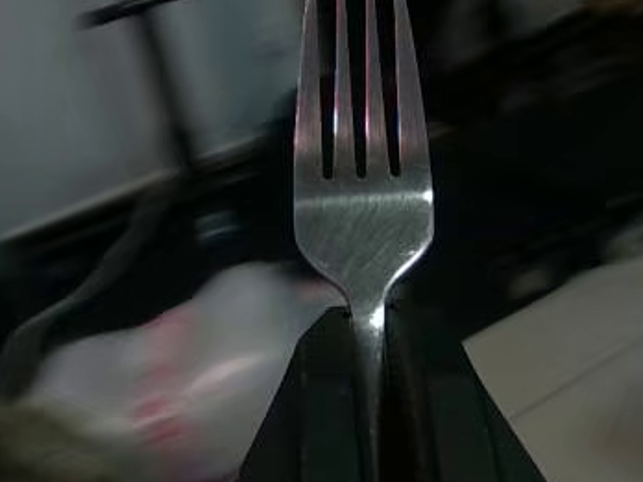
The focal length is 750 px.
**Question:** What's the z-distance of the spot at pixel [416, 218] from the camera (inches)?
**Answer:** About 4.5 inches.

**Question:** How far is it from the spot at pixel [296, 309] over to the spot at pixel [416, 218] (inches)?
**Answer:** About 35.5 inches.

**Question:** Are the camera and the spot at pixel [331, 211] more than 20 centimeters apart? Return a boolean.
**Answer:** False

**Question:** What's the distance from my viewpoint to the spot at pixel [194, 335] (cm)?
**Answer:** About 101.5 centimeters.

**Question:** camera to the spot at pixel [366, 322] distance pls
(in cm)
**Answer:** About 10.5 centimeters.

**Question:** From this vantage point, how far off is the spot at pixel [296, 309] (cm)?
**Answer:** About 101.1 centimeters.

